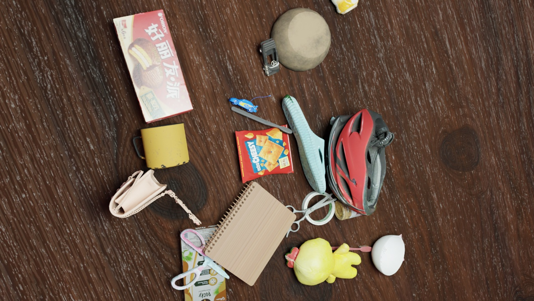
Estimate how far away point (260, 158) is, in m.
0.966
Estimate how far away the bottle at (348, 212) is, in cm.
106.7
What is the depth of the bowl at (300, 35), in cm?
99.1
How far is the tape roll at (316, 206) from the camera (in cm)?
105.3
